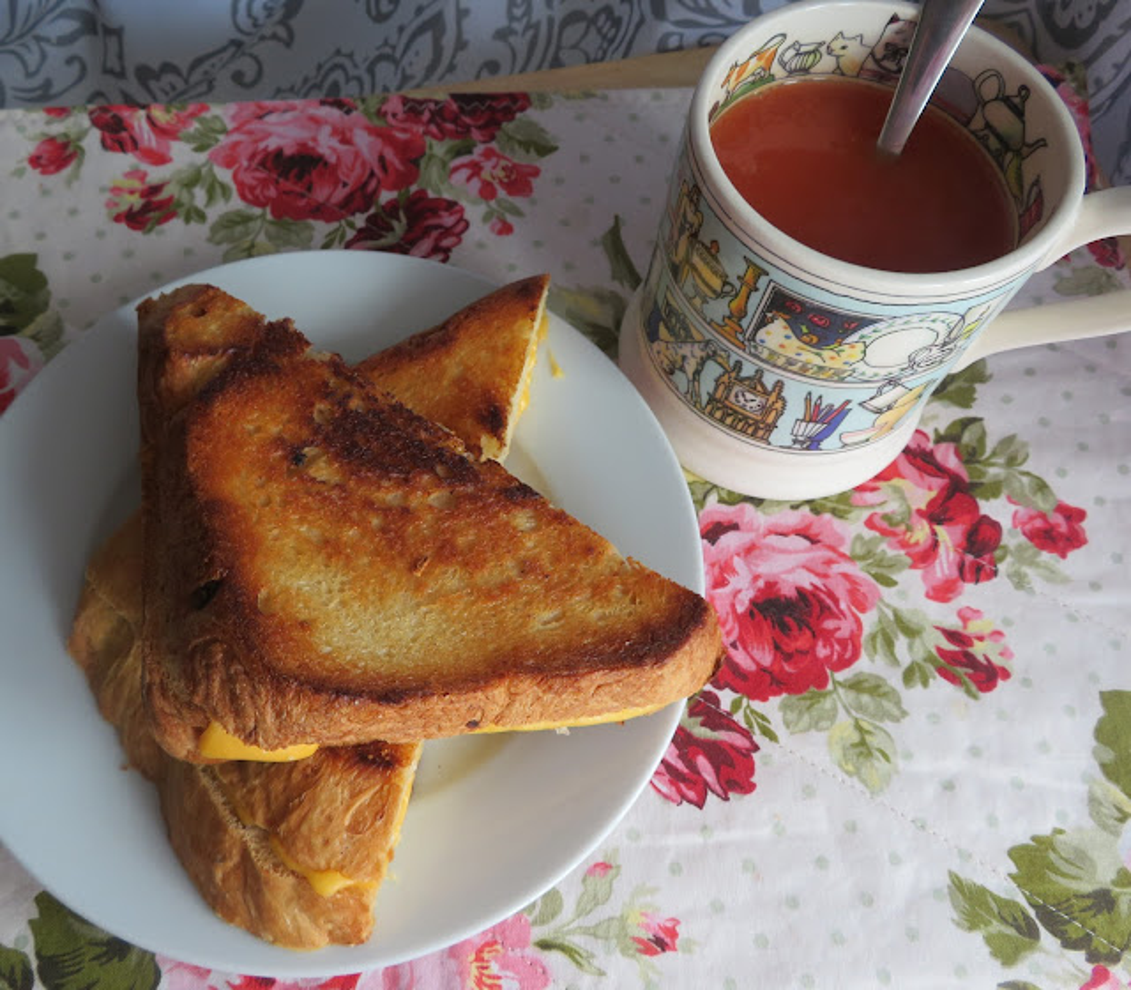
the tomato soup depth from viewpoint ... 350 mm
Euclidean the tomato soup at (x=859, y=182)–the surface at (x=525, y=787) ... 156 mm
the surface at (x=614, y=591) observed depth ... 349 mm
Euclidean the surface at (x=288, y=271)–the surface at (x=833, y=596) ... 163 mm
